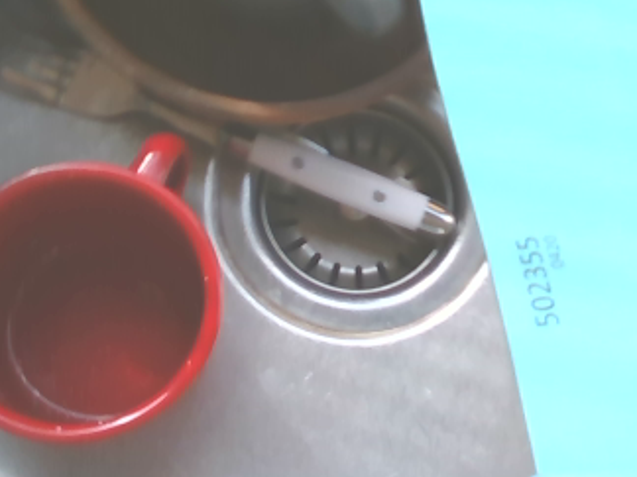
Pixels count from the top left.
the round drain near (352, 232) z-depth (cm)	48.1
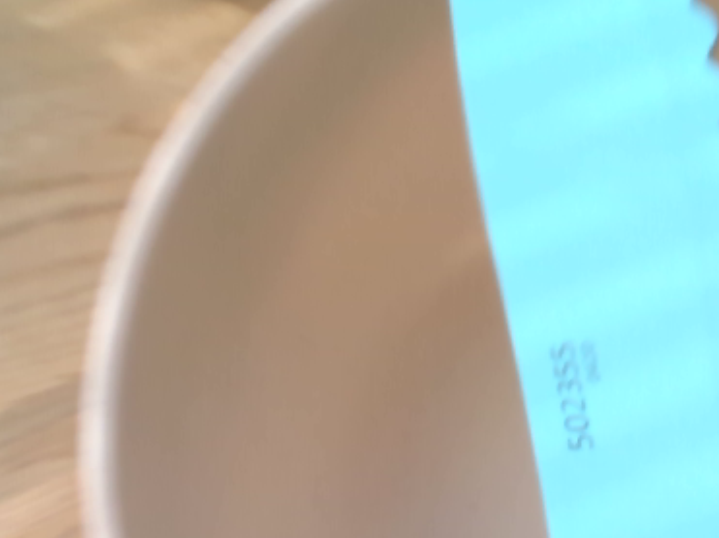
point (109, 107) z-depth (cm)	25.8
